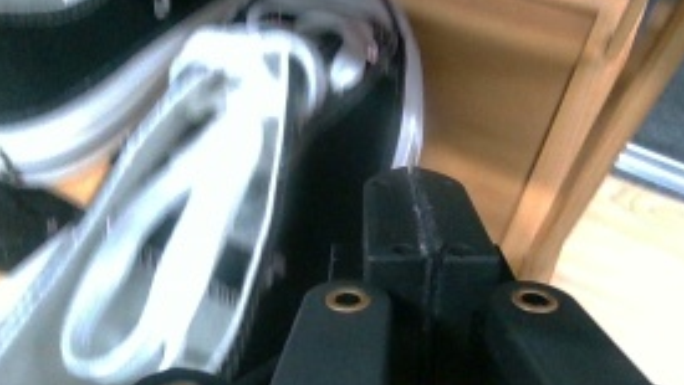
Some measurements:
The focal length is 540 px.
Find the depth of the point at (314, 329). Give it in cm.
About 6.7 cm.
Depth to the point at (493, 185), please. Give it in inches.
About 8.4 in.
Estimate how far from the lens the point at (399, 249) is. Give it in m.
About 0.081 m.
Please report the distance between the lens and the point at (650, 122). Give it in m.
About 1.255 m.
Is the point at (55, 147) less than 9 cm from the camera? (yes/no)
No.
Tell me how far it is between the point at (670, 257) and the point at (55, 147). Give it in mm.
About 409 mm.
